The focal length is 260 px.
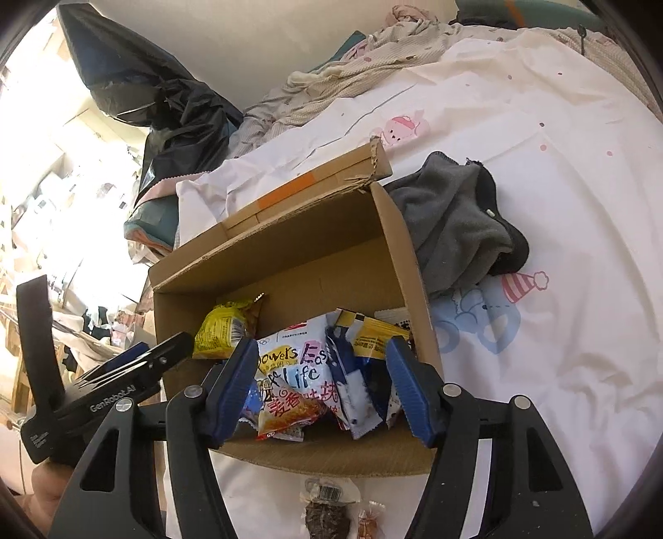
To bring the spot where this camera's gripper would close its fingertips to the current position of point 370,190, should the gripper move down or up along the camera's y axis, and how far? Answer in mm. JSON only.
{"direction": "up", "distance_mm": 89}

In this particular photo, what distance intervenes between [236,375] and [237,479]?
0.285 metres

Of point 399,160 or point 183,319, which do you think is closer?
point 183,319

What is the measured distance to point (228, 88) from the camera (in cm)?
117.2

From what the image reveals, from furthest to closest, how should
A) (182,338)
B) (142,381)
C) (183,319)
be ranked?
(183,319), (182,338), (142,381)

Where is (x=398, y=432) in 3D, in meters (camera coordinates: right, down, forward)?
(0.063, 0.126, 0.171)

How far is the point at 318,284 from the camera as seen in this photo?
0.266m

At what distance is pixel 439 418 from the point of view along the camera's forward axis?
6.5 cm

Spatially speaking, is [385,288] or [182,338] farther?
[385,288]

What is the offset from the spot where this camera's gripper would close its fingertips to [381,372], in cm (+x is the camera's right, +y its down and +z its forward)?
(4.6, 3.9, 5.7)

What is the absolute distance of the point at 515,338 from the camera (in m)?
0.175

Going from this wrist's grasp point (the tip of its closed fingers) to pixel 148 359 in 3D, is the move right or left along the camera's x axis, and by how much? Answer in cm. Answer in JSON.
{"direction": "left", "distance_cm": 11.4}

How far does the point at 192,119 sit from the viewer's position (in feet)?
2.324

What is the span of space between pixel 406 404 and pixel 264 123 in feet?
3.785

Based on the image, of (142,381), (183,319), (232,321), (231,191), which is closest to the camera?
(142,381)

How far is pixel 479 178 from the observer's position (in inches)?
8.52

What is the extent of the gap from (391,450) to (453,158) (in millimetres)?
359

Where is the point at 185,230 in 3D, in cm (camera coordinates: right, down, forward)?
(-31.8, -10.7, 53.5)

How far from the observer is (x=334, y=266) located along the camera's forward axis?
260 millimetres

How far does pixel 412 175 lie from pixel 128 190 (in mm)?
3259

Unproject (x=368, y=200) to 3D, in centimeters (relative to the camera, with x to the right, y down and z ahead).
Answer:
(3.2, -5.0, 16.2)

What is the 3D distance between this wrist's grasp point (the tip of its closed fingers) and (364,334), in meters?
0.079

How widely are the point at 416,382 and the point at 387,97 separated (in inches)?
25.93

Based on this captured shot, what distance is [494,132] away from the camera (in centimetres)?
26.7

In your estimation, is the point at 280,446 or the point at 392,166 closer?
the point at 280,446

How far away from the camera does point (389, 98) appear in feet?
1.647

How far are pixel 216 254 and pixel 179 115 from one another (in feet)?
2.948
